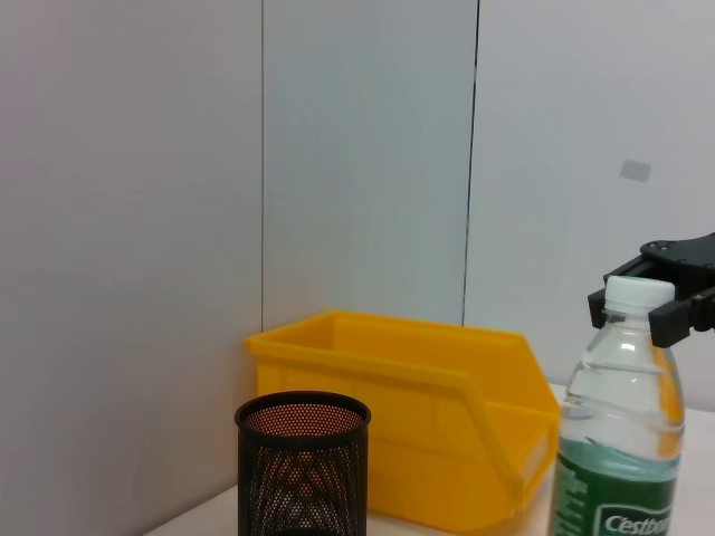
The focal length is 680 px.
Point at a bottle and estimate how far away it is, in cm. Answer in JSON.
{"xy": [620, 448], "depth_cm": 34.2}
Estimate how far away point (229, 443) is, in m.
0.544
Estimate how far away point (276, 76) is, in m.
0.555
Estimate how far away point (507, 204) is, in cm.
86.4
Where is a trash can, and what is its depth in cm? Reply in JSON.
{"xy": [426, 448], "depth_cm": 47.2}
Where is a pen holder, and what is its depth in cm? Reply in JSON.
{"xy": [302, 463], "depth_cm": 38.1}
